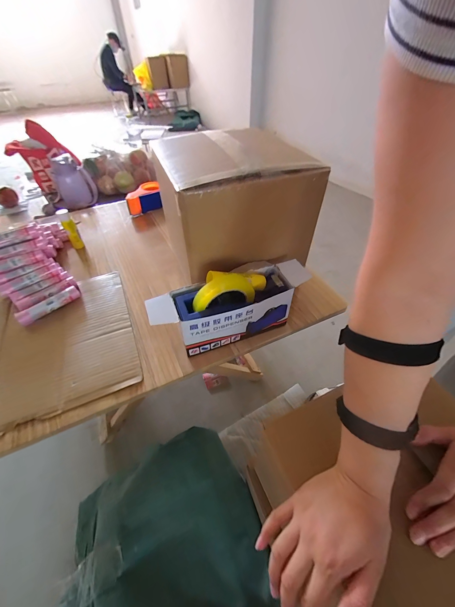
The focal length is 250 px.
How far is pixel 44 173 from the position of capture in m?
1.087

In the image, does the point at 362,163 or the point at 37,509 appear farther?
the point at 362,163

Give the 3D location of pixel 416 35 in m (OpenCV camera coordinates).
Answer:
(0.102, -0.144, 0.135)

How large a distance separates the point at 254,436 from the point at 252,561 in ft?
1.067

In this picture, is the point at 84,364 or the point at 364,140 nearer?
the point at 84,364

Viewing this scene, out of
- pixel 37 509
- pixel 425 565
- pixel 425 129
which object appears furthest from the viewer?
pixel 37 509

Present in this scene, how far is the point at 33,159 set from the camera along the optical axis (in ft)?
3.412

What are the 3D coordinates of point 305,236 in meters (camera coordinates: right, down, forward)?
(0.154, -0.131, 0.495)

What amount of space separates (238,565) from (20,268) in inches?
31.06

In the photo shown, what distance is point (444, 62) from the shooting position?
0.132 m

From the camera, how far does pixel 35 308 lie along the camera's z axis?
515mm

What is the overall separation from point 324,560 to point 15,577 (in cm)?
94.3

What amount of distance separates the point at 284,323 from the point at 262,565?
503 millimetres

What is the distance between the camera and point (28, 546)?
0.731 m

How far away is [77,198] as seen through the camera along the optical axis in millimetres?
1009

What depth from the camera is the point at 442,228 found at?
0.170 m

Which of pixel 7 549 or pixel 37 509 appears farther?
pixel 37 509

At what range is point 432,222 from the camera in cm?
17.1

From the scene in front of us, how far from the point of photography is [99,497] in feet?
1.951

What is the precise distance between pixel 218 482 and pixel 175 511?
0.344 ft

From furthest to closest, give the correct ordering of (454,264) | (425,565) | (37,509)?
(37,509) → (425,565) → (454,264)

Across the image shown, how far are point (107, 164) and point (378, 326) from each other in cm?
125.5

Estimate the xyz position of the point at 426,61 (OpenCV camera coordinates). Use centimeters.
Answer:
(10.8, -13.1, 13.6)
